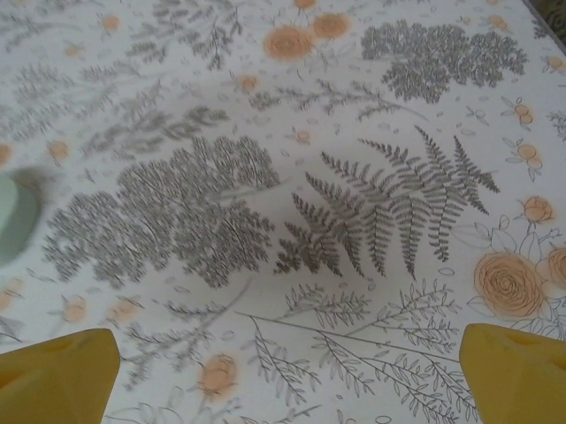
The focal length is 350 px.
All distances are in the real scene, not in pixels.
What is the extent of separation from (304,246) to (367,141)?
90 millimetres

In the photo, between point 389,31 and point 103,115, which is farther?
point 389,31

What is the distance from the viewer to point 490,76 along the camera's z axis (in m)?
0.268

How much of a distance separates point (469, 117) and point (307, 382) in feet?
0.701

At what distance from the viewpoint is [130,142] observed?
24.7 centimetres

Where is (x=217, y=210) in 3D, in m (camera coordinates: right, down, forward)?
(-0.044, -0.001, 0.225)

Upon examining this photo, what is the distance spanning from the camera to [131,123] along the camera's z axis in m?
0.254

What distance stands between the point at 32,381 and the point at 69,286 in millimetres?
163

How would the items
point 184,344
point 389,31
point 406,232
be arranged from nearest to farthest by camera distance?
1. point 184,344
2. point 406,232
3. point 389,31

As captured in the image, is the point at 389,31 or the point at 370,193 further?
the point at 389,31

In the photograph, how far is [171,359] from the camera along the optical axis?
18.9cm

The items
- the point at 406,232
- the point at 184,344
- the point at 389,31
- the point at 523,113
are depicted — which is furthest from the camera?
the point at 389,31

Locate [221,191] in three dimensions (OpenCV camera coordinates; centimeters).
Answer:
(-4.3, -1.4, 23.0)

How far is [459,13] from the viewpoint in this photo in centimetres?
29.7

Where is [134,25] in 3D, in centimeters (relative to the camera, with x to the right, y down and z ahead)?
(-13.1, -16.2, 29.7)

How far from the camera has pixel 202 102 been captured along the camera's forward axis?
0.261 m

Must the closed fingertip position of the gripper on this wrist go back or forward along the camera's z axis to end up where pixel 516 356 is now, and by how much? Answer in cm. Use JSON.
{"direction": "back", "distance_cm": 2.0}

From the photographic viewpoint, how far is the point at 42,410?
0.067m

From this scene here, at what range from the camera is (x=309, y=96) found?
0.261m

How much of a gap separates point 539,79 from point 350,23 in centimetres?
15.6

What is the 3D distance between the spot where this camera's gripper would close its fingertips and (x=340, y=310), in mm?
111

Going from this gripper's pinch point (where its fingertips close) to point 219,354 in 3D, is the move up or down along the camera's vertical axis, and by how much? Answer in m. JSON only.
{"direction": "down", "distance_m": 0.043}

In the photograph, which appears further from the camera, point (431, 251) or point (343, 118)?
point (343, 118)

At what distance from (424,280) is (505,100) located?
0.160m

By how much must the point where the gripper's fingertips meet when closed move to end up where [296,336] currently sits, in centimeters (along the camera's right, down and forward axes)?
(0.5, 3.4, 9.9)

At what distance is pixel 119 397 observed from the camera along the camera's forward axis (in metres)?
0.182

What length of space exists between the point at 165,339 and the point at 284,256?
0.270 feet
